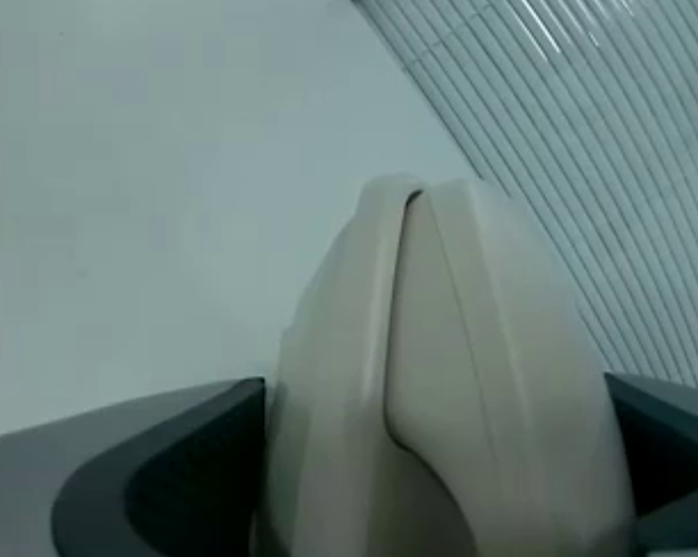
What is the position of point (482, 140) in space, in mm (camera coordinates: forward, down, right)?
(455, -205, 193)

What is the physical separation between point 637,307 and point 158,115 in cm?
63.8

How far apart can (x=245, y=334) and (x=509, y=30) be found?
0.501m

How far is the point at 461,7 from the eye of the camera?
0.380 metres

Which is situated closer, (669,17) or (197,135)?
(197,135)

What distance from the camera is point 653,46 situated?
27.5 cm

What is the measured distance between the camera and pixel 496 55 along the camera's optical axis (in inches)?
15.34

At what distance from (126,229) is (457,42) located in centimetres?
49.2

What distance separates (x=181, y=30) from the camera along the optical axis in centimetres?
16.4

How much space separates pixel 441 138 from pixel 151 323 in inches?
16.86

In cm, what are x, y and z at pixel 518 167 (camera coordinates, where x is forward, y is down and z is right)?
(44.7, -16.1, 24.8)

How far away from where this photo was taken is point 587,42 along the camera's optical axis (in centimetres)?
31.9

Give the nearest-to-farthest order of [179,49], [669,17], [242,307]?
[242,307] < [179,49] < [669,17]

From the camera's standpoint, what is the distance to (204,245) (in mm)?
133

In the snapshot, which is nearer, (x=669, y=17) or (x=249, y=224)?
(x=249, y=224)

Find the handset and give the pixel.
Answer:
(448, 475)

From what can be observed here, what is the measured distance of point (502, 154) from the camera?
44.9 cm

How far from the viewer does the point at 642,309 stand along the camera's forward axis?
1.435 feet
